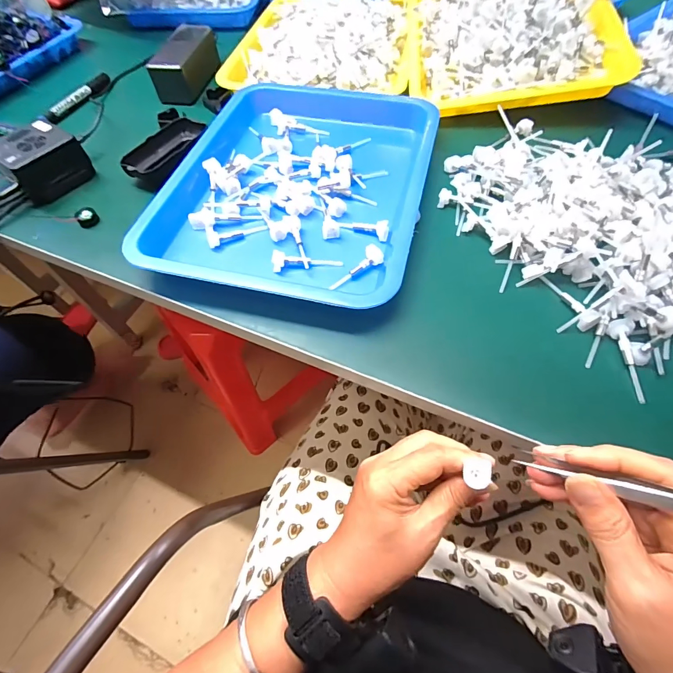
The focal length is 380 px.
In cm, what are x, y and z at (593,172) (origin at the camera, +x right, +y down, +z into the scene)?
(26.3, -16.8, 38.8)

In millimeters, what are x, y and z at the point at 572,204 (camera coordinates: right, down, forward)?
(221, -123, 355)

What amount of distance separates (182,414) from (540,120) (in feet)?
3.557

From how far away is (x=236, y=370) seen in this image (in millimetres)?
751

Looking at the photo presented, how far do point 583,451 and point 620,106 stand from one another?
1.605ft

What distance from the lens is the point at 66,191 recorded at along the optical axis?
45.4 centimetres

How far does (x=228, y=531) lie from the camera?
0.924 metres

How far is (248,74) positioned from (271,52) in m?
0.047

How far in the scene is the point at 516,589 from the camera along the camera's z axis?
0.394 meters

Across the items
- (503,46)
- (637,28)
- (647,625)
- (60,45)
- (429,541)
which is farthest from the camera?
(60,45)

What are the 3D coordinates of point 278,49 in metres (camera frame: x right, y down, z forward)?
(-0.084, -0.414, 0.546)

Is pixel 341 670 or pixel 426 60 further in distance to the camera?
pixel 426 60

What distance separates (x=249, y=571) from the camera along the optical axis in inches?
17.44

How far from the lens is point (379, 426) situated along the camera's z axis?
533 mm

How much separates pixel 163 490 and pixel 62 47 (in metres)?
0.980

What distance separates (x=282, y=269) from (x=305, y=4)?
0.511 metres

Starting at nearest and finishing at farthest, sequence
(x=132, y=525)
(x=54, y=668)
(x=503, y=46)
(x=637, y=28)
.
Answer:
(x=54, y=668)
(x=503, y=46)
(x=637, y=28)
(x=132, y=525)

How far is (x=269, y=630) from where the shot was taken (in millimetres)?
247

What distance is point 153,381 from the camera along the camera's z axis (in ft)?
3.823

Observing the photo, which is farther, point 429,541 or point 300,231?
point 300,231

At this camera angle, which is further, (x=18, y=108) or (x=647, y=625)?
(x=18, y=108)

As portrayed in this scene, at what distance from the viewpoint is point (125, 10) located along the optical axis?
60.6 cm

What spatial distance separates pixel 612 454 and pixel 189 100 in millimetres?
633
